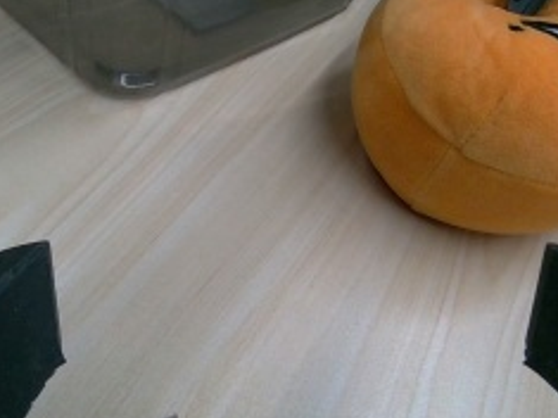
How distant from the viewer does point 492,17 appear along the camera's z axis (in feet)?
0.58

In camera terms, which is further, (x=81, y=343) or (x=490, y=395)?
(x=490, y=395)

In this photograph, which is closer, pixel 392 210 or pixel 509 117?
pixel 509 117

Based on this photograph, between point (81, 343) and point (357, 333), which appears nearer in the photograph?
point (81, 343)

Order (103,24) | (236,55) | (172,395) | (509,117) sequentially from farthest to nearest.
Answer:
1. (236,55)
2. (103,24)
3. (509,117)
4. (172,395)

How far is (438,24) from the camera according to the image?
180mm

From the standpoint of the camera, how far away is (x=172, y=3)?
0.20 m

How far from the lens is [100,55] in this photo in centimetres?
21.5

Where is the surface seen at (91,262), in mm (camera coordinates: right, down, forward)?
(-65, 18, 174)

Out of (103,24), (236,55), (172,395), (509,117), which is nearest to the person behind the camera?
(172,395)

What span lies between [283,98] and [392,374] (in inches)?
5.55

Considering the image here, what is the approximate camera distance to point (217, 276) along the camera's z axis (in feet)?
0.60

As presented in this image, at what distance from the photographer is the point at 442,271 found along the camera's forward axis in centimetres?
21.1

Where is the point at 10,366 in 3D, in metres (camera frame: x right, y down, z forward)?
(-0.040, 0.024, 0.074)

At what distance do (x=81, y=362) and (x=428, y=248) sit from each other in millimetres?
142

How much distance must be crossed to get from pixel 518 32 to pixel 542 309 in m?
0.12

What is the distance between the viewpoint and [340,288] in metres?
0.19

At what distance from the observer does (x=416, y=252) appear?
0.21 meters

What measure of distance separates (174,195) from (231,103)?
0.213ft

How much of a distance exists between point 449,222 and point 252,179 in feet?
0.27

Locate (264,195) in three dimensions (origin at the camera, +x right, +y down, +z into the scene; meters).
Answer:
(-0.006, -0.005, 0.213)

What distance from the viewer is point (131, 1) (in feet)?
0.64
